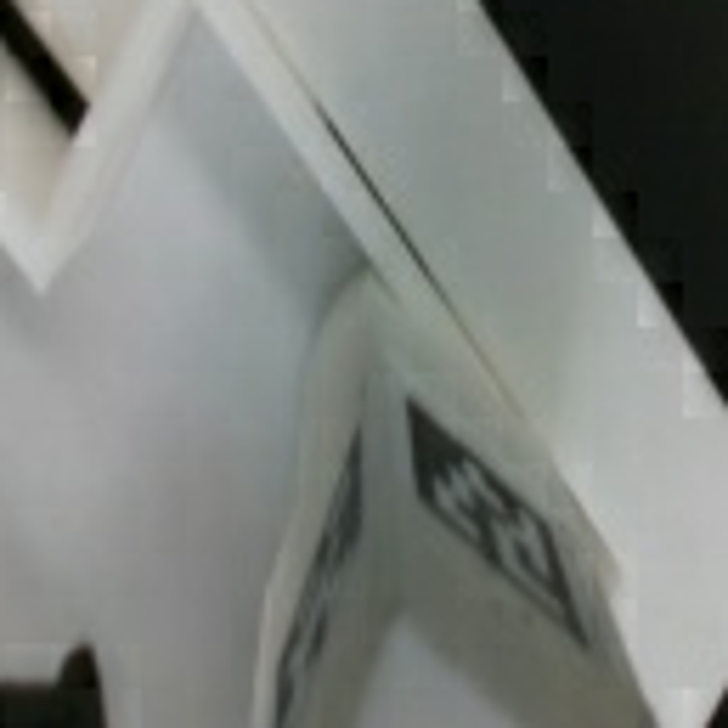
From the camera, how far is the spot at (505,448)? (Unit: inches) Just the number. 4.6
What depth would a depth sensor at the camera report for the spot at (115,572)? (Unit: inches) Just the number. 6.2
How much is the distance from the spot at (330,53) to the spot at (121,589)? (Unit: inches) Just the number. 2.8
